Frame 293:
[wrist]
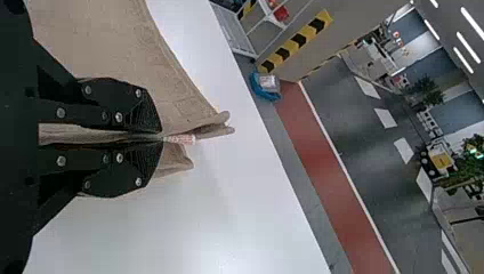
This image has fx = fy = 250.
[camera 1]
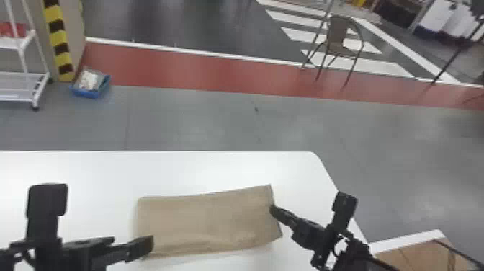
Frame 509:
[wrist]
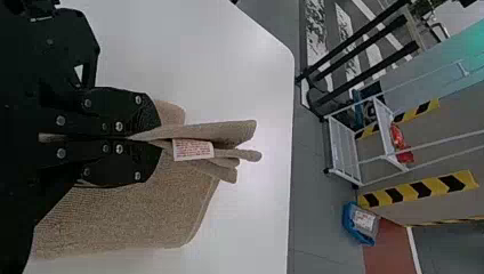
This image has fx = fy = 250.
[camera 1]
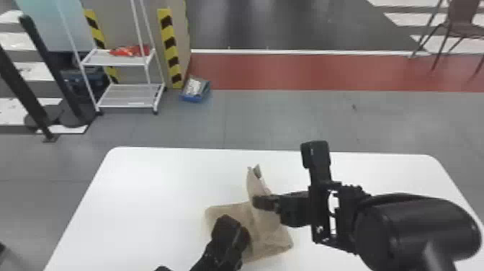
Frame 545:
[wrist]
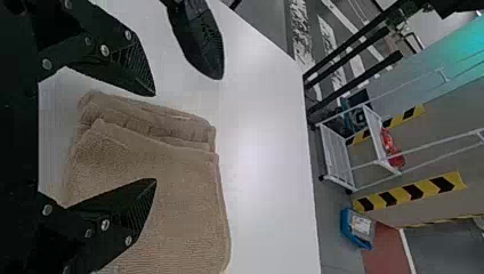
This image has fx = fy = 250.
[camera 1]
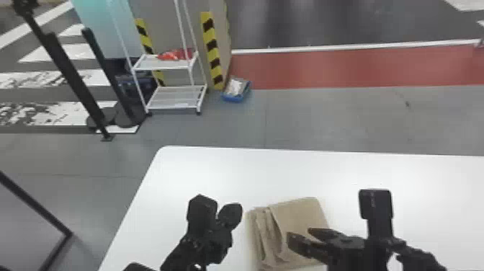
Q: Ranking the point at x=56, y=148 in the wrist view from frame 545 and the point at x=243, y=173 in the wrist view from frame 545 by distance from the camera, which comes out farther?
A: The point at x=243, y=173 in the wrist view from frame 545
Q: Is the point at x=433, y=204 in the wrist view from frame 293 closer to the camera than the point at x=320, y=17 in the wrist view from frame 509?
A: No
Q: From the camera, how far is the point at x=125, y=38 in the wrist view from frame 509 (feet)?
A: Approximately 1.3 ft
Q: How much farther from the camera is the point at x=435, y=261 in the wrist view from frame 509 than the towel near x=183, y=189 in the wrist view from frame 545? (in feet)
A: 7.6 ft
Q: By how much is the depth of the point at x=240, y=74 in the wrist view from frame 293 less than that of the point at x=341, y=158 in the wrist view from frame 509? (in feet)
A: 5.2 ft
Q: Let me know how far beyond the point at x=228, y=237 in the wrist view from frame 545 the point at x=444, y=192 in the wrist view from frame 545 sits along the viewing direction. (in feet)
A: Approximately 4.6 ft
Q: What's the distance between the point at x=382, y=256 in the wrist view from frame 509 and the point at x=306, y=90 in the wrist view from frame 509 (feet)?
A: Approximately 5.1 ft
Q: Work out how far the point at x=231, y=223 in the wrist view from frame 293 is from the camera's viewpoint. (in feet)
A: Approximately 1.0 ft
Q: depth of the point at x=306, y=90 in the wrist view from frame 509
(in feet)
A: Approximately 7.7 ft
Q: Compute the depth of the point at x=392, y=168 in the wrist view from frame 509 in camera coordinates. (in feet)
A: Approximately 6.5 ft
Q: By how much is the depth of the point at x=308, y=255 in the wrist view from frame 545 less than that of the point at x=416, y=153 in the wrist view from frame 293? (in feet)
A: 23.4 ft
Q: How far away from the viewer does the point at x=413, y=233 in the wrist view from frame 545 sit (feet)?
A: Approximately 9.2 ft
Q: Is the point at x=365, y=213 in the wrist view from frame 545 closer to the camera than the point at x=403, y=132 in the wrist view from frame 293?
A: Yes
